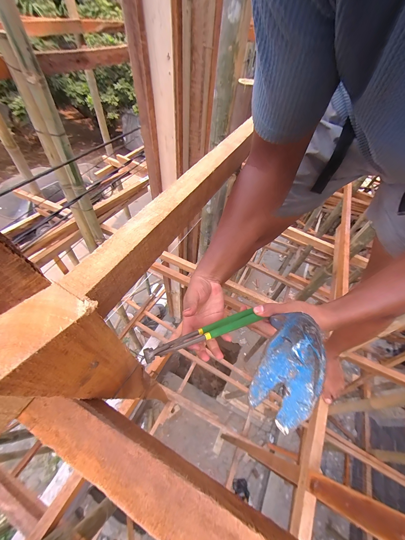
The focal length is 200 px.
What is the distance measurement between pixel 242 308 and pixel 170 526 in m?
1.022

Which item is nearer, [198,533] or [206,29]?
[198,533]

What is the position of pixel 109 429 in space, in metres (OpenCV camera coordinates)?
(-0.079, 0.136, 0.170)

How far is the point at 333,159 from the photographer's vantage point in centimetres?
40.8

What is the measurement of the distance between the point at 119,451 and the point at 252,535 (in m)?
0.111

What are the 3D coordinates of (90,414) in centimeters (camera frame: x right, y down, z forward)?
(-9.7, 12.6, 17.5)

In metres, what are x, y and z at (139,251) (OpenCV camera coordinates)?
(-0.073, -0.022, 0.233)

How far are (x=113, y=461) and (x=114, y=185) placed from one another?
1.519m

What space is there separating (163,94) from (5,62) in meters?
0.497

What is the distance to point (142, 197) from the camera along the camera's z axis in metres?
1.648

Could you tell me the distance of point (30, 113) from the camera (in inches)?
29.77

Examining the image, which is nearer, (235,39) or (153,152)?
(235,39)

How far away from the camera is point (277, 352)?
10.4 cm

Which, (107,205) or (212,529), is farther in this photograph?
(107,205)

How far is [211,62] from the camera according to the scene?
94.2 cm

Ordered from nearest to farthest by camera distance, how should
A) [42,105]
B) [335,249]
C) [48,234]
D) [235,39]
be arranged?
[235,39] → [42,105] → [48,234] → [335,249]

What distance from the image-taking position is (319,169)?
1.491ft

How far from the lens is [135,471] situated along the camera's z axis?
15.6cm

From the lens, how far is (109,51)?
2.947ft

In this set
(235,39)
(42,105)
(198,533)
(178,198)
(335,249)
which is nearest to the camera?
(198,533)

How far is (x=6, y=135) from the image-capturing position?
1294mm

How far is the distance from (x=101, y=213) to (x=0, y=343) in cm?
142.3

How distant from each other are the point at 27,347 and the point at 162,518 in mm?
157
